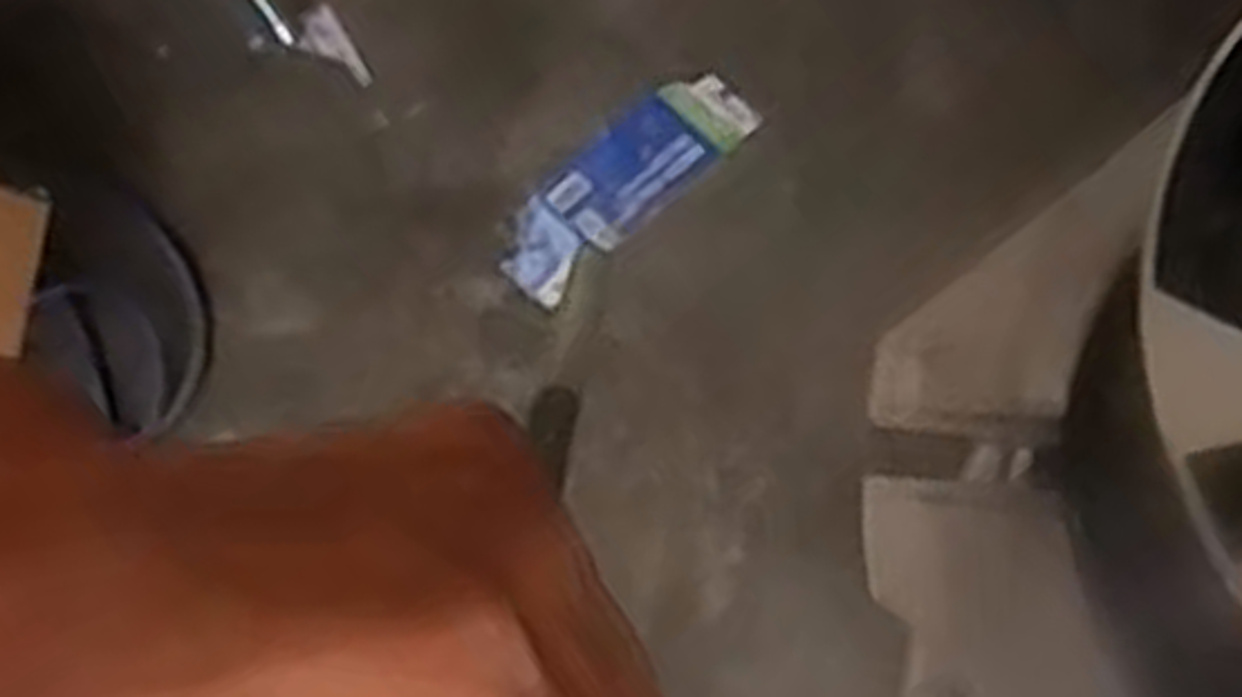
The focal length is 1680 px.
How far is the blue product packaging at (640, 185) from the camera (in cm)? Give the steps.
Edges: (510, 280), (728, 85)
True size: about 28.4 cm
Apparent size = sqrt((728 - 510)^2 + (280 - 85)^2) = 292 px
Distance from the camera = focal length * true size / apparent size = 1680 * 28.4 / 292 = 163.4 cm
